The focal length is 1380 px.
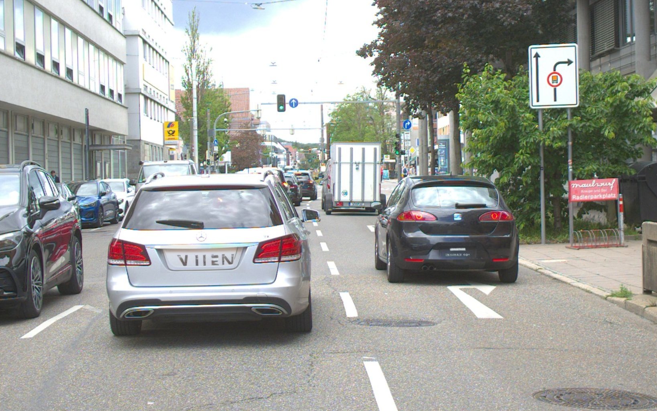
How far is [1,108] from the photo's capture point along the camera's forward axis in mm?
46678

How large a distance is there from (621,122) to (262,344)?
15635 millimetres

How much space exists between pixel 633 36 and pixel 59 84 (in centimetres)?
2244

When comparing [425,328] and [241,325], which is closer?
[241,325]

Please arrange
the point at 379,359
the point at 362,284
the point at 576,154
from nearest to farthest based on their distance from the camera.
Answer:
the point at 379,359
the point at 362,284
the point at 576,154

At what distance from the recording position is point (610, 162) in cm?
2614

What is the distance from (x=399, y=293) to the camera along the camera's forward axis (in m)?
16.8

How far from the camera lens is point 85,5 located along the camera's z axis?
59108mm

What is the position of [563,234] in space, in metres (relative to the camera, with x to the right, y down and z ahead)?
(4.56, 0.56, 26.72)

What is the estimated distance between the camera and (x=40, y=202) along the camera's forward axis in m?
15.7

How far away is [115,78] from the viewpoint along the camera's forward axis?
229 ft

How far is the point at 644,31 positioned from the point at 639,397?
105 ft

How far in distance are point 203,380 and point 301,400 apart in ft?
3.44

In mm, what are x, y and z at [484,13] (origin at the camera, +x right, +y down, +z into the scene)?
(3653, -4466, 32346)

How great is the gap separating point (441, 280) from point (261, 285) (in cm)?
766

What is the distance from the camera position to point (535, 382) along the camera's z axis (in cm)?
1009

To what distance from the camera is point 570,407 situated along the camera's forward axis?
896 centimetres

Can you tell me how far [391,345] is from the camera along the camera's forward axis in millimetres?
11854

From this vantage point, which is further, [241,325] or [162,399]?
[241,325]

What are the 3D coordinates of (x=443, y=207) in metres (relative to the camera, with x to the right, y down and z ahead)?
(1.48, 0.03, 17.78)

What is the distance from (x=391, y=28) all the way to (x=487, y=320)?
124 ft

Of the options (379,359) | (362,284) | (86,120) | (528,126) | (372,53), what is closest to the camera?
(379,359)
